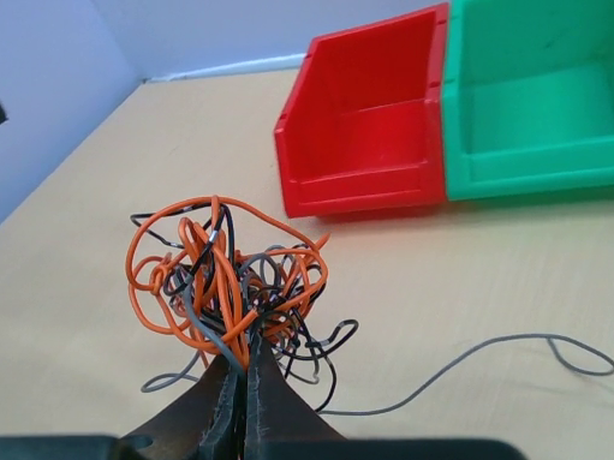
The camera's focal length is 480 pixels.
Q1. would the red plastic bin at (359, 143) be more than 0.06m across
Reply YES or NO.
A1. YES

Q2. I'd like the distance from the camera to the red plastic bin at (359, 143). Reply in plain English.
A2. Close to 0.436m.

